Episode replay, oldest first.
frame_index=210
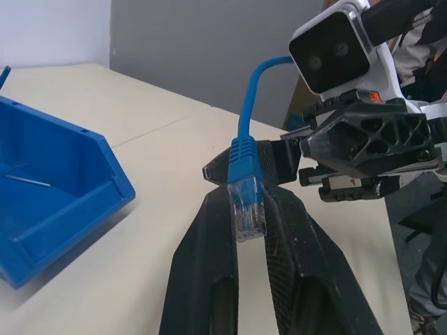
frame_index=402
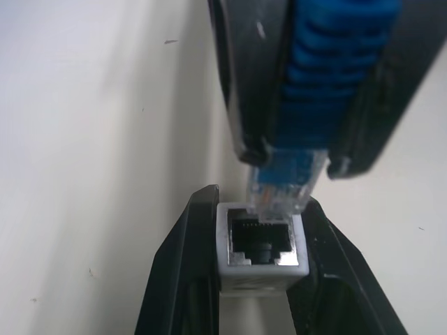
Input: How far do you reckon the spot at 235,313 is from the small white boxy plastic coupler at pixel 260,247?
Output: 32 mm.
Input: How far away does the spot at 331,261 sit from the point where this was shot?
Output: 61 mm.
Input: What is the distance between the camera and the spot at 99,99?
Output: 126 mm.
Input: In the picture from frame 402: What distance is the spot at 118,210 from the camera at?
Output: 103 mm.
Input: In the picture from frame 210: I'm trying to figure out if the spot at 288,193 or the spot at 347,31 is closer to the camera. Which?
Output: The spot at 288,193.
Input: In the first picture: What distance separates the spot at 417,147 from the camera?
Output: 129 mm.
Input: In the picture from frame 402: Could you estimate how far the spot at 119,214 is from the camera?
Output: 102 mm.
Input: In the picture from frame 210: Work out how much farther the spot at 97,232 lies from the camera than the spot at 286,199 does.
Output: 162 mm.
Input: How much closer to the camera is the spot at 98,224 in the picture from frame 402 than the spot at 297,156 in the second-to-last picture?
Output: 83 mm.
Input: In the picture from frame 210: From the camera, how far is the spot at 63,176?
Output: 271 mm.
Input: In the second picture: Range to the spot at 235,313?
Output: 83 mm.
